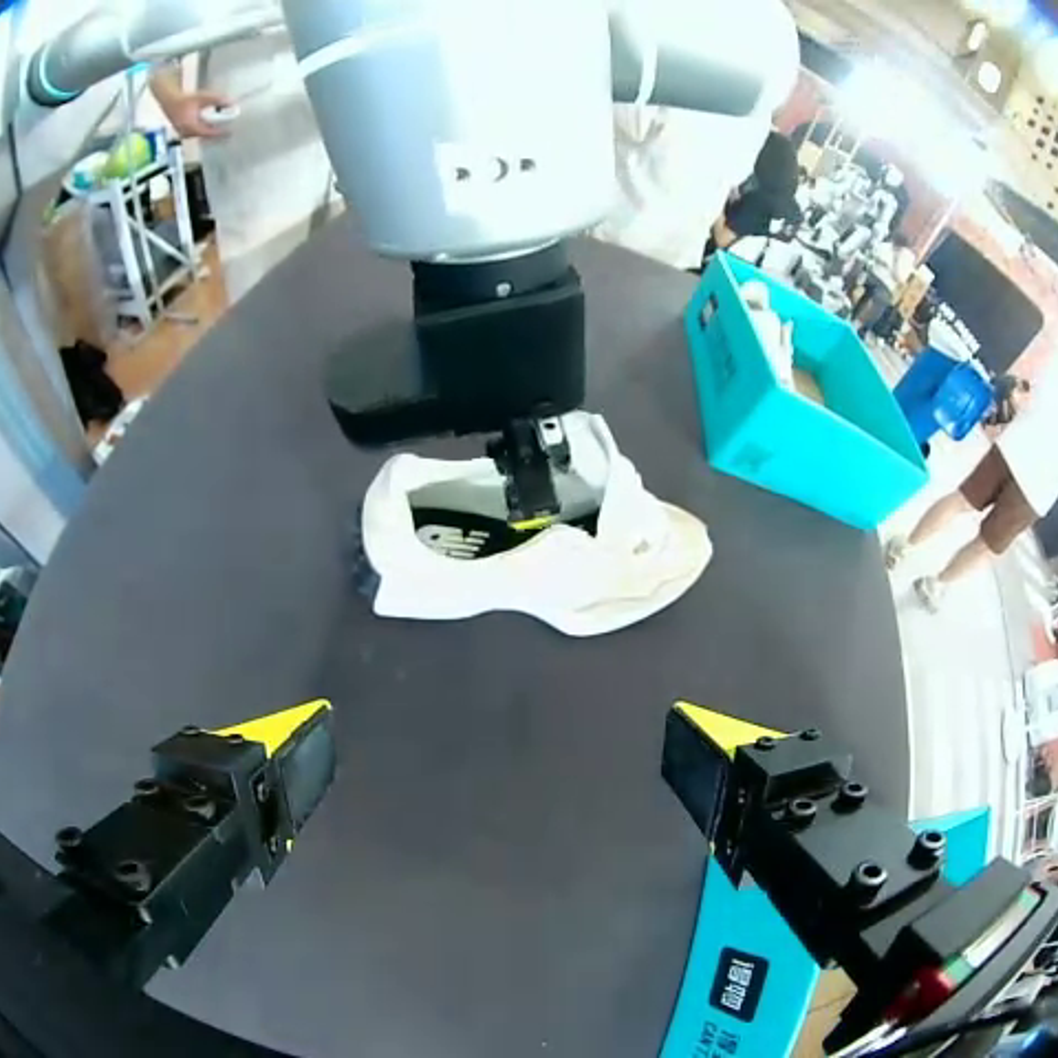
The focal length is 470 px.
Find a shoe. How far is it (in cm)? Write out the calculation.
Position in the image: (620, 556)
Endpoints: (374, 575), (665, 504)
Span in the image = √((665 - 374)² + (575 - 504)²) = 300 px
Real span ≈ 22.0 cm
Depth = focal length × real span / span in the image = 470 × 22.0 / 300 = 34.5 cm
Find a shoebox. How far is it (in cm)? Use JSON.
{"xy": [832, 446], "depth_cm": 42.1}
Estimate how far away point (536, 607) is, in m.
0.342
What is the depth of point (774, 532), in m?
0.475
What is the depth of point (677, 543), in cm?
35.5
